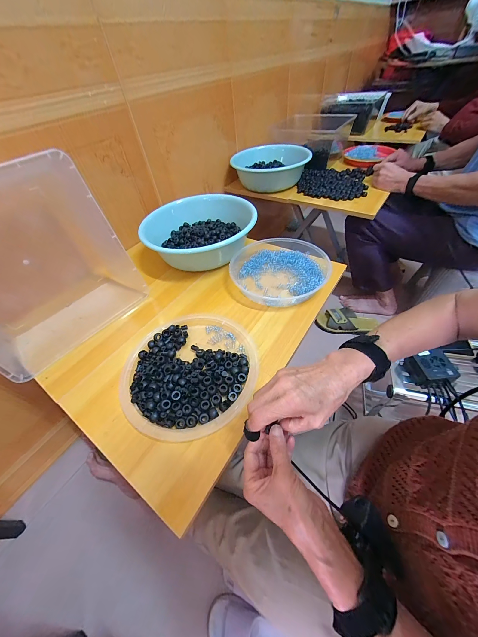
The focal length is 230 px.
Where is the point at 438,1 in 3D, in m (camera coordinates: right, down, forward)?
(1.218, -1.935, 1.418)

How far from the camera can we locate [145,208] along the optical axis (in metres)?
0.702

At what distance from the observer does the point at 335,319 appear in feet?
3.371

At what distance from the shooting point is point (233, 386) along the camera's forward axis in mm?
377

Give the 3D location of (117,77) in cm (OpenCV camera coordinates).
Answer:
(-27.7, -55.0, 53.0)

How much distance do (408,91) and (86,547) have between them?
2.573m

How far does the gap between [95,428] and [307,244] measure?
1.891 ft

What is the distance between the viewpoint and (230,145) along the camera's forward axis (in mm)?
947

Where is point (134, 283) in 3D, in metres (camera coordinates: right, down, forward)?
(-0.266, -0.090, 0.593)

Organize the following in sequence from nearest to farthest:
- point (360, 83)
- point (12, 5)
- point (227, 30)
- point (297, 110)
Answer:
point (12, 5) → point (227, 30) → point (297, 110) → point (360, 83)

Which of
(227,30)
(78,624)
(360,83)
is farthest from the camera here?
(360,83)

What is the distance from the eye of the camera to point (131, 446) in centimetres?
34.3

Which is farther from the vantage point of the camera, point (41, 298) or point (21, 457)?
point (21, 457)

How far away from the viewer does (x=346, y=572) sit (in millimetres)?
209

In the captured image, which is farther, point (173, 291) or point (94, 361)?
point (173, 291)

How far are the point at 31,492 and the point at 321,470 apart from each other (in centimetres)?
92.7

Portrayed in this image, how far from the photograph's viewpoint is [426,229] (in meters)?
0.786

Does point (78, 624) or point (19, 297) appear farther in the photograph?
point (78, 624)

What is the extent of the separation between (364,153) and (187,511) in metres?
1.300

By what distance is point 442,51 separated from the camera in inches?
52.72

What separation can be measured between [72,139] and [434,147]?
67.62 inches

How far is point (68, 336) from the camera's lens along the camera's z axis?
0.507 metres

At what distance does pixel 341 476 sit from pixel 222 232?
0.598m
